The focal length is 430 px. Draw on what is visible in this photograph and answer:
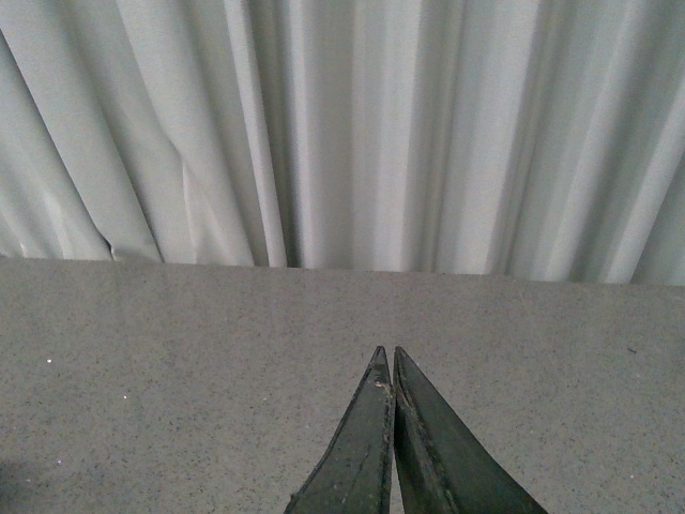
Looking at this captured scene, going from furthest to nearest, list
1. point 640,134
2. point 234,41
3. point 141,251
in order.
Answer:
point 141,251 > point 640,134 > point 234,41

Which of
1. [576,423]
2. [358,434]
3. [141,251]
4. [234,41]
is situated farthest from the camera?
[141,251]

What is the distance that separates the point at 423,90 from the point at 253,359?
0.396 m

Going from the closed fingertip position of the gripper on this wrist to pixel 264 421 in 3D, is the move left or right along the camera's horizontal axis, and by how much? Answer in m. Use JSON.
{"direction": "left", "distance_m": 0.087}

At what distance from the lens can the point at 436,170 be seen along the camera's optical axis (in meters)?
0.628

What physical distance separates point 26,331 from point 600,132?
79.2 centimetres

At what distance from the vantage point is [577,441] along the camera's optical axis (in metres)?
0.409

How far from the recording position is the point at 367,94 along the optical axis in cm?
57.6

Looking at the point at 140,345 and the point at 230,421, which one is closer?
the point at 230,421

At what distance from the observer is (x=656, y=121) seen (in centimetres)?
54.3

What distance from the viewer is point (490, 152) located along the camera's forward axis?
57.8 centimetres

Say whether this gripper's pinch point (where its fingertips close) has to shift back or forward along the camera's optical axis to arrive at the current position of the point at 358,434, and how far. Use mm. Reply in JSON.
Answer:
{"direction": "back", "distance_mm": 30}

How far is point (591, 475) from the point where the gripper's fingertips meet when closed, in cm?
39.1

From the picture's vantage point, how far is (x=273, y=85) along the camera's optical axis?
0.571 m

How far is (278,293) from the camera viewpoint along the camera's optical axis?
62.5 centimetres

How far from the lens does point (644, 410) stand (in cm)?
43.9

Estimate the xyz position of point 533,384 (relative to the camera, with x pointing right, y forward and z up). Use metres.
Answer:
(0.211, 0.469, -0.136)

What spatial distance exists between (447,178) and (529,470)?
0.404 metres

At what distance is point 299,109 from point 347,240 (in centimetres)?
22.8

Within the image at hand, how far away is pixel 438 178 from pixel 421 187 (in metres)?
0.035

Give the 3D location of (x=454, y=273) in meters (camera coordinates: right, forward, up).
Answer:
(0.176, 0.672, -0.018)

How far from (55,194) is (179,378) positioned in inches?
14.78

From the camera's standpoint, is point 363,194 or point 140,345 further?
point 363,194

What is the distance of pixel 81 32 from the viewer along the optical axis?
1.729 ft

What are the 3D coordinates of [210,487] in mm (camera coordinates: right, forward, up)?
(-116, 371, -198)

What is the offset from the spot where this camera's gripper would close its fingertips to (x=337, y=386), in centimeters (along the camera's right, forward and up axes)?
(-1.4, 37.0, -11.4)

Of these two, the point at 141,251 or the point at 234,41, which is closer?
the point at 234,41
